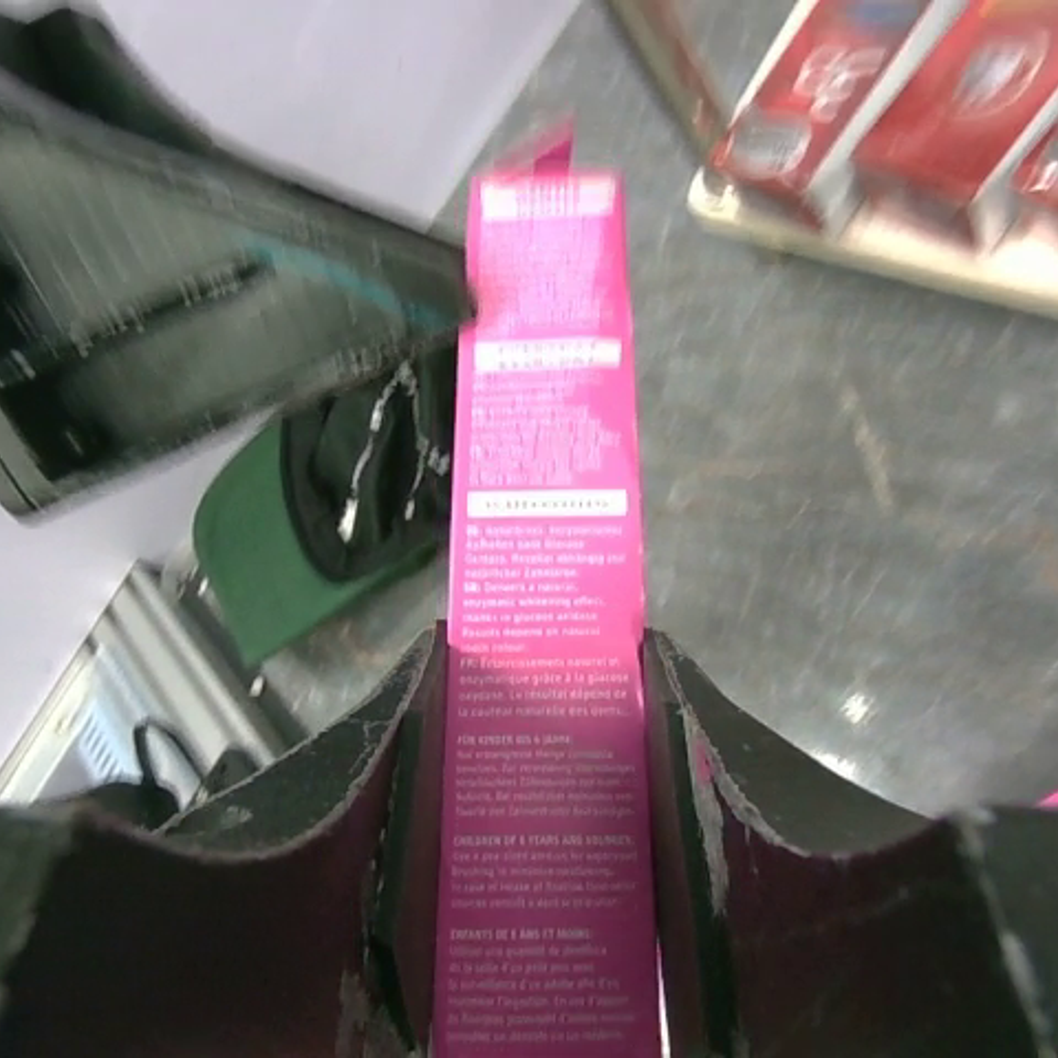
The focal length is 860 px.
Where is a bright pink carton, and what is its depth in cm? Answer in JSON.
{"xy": [547, 935], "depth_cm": 12.1}
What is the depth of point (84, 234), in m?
0.146
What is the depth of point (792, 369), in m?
0.441
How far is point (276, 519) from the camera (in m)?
0.577
